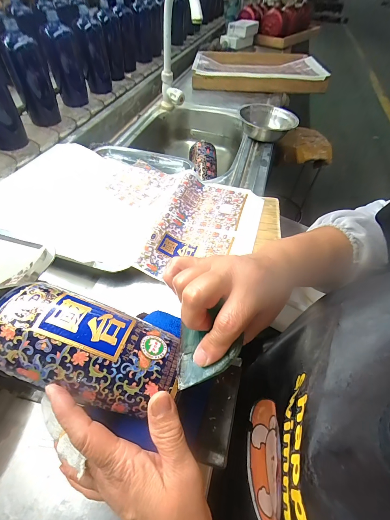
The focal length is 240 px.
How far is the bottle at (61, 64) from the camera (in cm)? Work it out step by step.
Endpoints: (50, 9), (75, 107)
Actual size ≈ 29.4 cm
Size in the image = √((75 - 50)² + (107 - 9)²) = 101 px
Distance from the camera = focal length × actual size / size in the image = 240 × 29.4 / 101 = 69.9 cm
